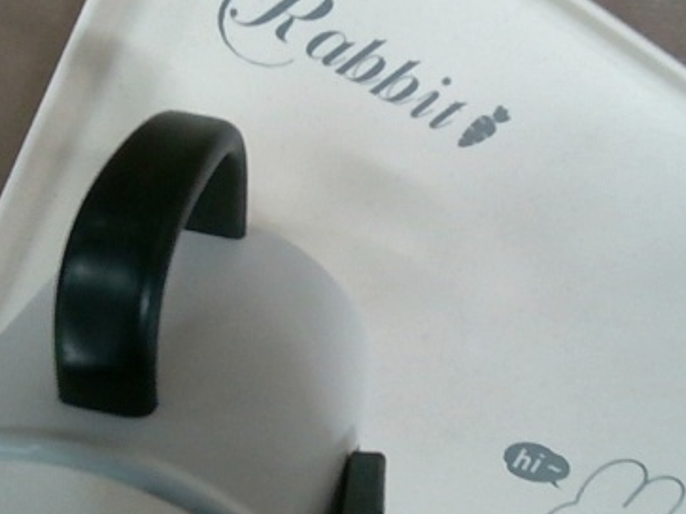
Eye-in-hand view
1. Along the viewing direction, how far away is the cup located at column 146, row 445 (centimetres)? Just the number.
11.7
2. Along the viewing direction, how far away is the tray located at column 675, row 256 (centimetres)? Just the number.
23.7
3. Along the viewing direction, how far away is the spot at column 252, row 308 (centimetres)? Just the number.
15.5
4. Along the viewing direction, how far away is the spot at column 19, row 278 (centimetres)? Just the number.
22.9
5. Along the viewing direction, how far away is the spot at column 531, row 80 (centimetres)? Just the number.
21.1
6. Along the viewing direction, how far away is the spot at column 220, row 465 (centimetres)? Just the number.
12.0
